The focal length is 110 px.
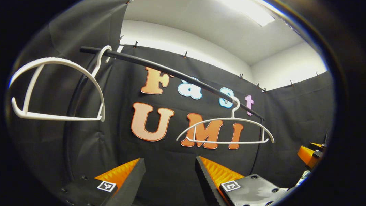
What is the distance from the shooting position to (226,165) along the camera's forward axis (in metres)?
0.877

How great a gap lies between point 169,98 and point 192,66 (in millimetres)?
459

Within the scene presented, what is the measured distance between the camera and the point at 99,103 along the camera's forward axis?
0.716 metres

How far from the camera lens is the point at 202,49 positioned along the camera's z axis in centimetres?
175.0

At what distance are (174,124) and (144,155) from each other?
39.1cm

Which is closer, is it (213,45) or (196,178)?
(196,178)

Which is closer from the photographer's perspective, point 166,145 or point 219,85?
point 166,145

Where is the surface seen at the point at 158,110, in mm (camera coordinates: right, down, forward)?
(-198, 75, 880)

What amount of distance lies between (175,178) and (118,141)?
24.81 inches

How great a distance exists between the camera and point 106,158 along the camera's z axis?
0.605 meters

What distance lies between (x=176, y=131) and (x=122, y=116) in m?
0.477

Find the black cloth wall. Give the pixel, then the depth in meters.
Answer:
(164, 176), 0.733 meters

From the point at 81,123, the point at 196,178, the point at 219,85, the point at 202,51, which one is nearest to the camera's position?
the point at 81,123

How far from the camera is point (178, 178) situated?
0.747 m

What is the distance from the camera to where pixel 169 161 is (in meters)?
0.783

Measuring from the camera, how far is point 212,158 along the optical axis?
862mm

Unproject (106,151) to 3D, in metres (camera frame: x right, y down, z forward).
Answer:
(-0.606, 0.436, 0.630)

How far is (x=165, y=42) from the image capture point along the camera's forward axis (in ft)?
4.852
